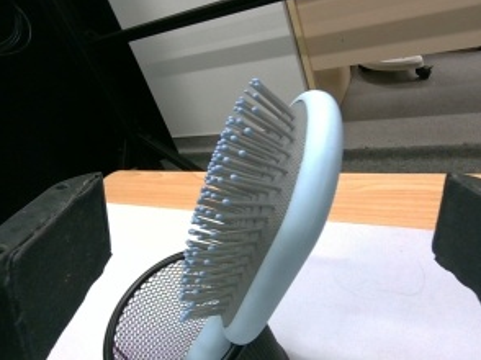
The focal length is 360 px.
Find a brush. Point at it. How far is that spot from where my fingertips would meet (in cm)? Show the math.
Where the fingertips would meet: at (266, 184), depth: about 11.2 cm
Brush: at (274, 167), depth: about 11.8 cm
Forward = object depth - fingertip depth = 11.8 - 11.2 = 0.6 cm
Right of the fingertips: about 0.3 cm
Down from the fingertips: about -0.5 cm
Distance = sqrt(forward^2 + right^2 + down^2) = sqrt(0.6^2 + 0.3^2 + (-0.5)^2) = 0.8 cm
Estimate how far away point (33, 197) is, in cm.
136.2
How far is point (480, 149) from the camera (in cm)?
120.6
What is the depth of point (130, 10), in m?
1.49
